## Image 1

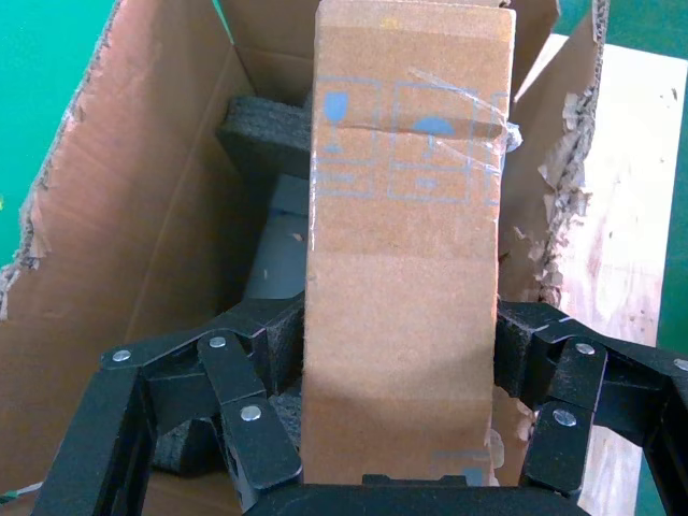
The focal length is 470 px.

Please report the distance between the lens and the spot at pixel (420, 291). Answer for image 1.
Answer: about 12.0 centimeters
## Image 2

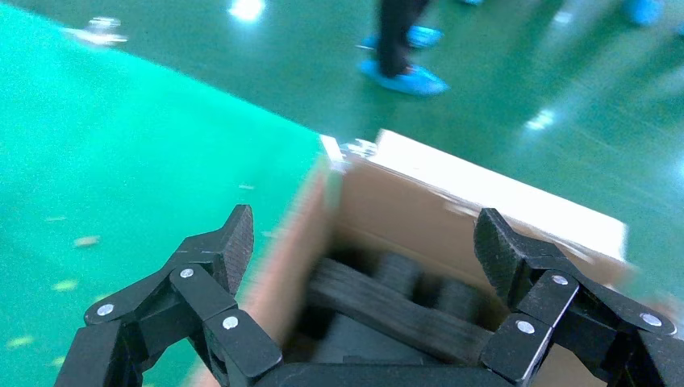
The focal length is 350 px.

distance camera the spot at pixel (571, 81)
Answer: about 68.0 centimeters
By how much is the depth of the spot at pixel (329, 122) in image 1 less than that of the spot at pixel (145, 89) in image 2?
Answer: 44.3 centimeters
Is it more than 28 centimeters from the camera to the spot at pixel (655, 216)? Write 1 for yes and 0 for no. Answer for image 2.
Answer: 1
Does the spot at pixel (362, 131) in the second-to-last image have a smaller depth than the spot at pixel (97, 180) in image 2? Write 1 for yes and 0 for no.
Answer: 1
